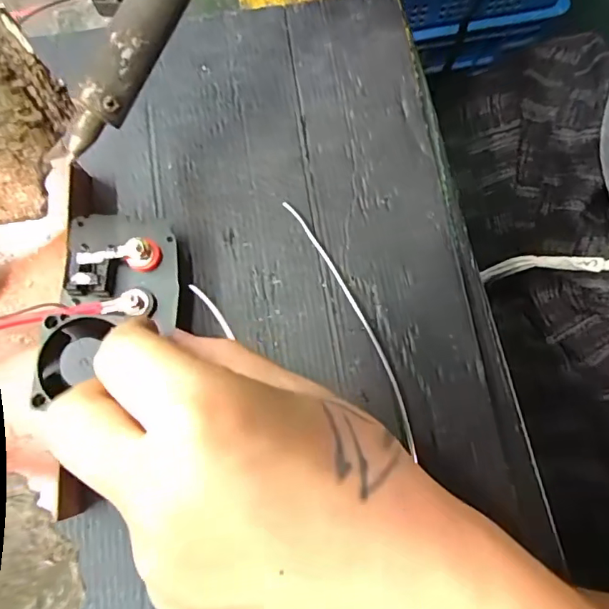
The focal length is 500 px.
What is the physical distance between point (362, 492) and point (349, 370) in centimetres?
10.9

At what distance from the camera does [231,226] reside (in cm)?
26.1

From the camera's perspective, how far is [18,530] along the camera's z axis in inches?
7.08

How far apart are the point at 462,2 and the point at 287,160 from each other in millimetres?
642

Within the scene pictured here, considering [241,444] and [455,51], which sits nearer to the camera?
[241,444]

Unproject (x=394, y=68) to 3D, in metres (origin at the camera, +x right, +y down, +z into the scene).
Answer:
(0.049, -0.129, 0.274)

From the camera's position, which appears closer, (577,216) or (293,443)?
(293,443)

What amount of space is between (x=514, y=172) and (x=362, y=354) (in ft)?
0.803

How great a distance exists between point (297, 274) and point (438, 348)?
7.7 centimetres

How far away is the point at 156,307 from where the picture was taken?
23.0cm

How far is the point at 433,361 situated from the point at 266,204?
0.382 ft

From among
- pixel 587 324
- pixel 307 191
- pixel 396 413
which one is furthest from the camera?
pixel 587 324

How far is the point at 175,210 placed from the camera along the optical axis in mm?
266

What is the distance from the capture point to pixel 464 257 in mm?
253

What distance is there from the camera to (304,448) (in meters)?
0.129

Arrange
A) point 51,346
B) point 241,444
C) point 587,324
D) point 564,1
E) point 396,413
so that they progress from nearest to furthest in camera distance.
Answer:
point 241,444 → point 51,346 → point 396,413 → point 587,324 → point 564,1

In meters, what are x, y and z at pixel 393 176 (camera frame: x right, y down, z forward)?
(0.046, -0.067, 0.261)

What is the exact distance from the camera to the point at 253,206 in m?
0.263

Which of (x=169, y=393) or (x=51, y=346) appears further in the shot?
(x=51, y=346)

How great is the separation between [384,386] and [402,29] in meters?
0.197

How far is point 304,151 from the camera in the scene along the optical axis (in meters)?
0.267

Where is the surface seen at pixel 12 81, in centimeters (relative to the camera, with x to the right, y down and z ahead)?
(-11.3, -8.6, 19.4)

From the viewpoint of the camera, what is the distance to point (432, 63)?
0.835 m
